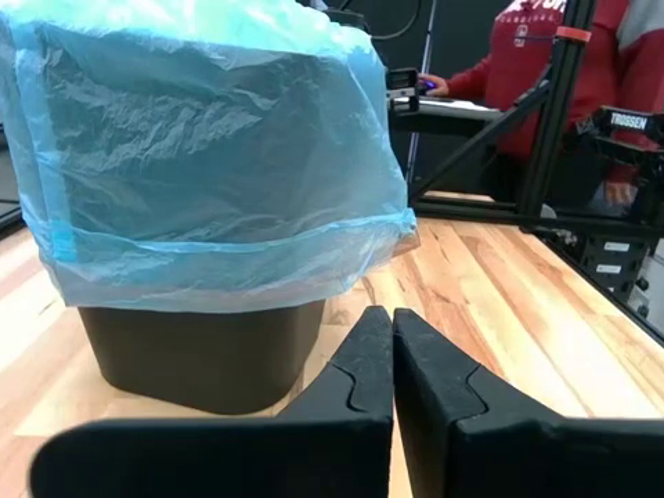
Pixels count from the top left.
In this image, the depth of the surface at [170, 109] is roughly 20.8 centimetres.
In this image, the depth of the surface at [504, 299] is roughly 48.4 centimetres.
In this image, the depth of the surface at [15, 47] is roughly 20.0 centimetres.
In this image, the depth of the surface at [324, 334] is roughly 39.4 centimetres.
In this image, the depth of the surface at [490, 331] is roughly 42.3 centimetres.
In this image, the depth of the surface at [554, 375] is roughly 36.9 centimetres.
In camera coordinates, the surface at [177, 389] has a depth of 30.3 centimetres.
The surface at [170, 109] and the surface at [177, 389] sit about 18.6 centimetres from each other.
